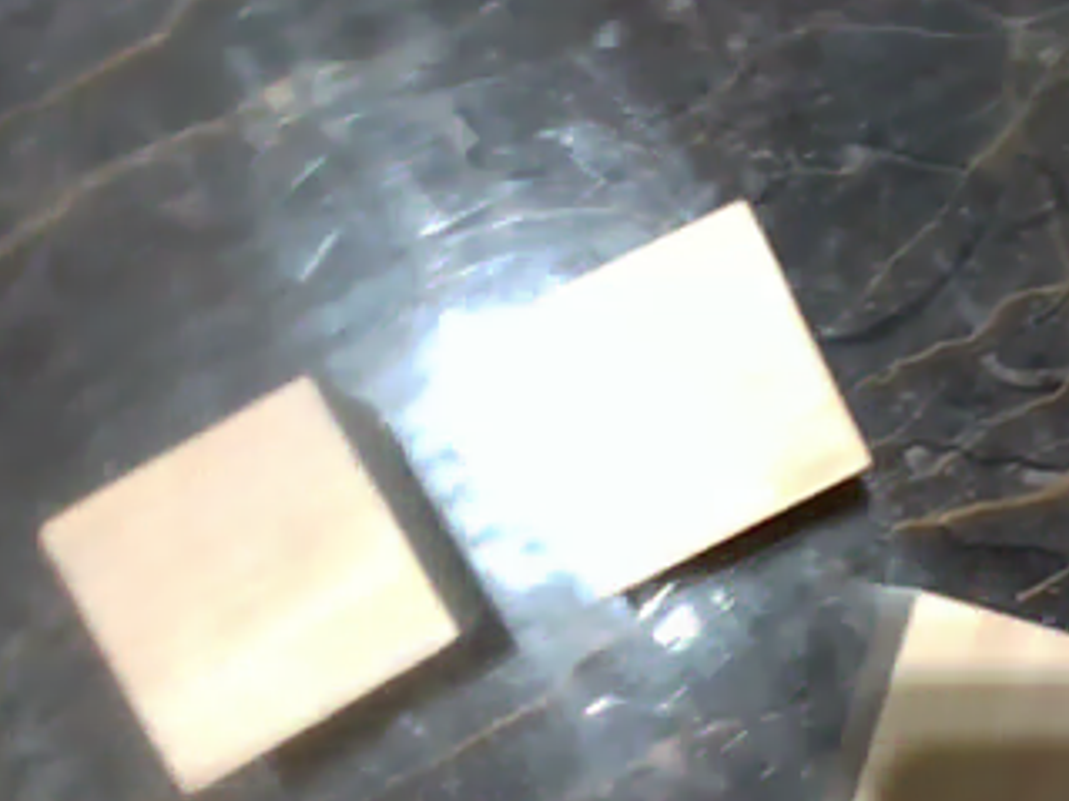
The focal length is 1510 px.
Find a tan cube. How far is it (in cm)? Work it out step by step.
Position in the image: (263, 574)
Edge pixels: (187, 440), (338, 709)
Span in the image = √((338 - 187)² + (709 - 440)²) = 308 px
Actual span ≈ 4.6 cm
Distance = focal length × actual span / span in the image = 1510 × 4.6 / 308 = 22.6 cm
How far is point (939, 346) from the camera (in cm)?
28.3
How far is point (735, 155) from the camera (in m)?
0.283
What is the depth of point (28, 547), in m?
0.274
